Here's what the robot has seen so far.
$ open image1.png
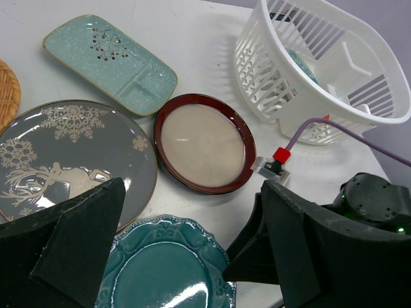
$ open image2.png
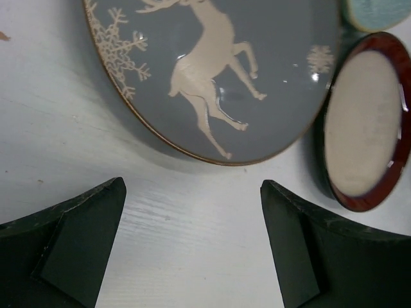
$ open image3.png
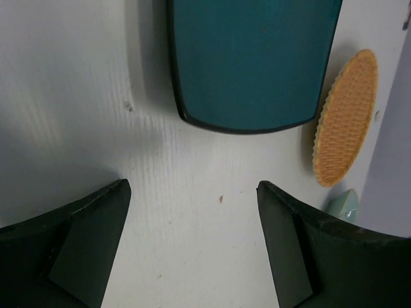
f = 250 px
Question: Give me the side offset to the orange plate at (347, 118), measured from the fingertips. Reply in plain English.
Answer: I'd say 194 millimetres right.

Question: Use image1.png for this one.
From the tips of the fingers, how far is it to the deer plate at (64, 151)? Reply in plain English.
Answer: Something like 295 millimetres.

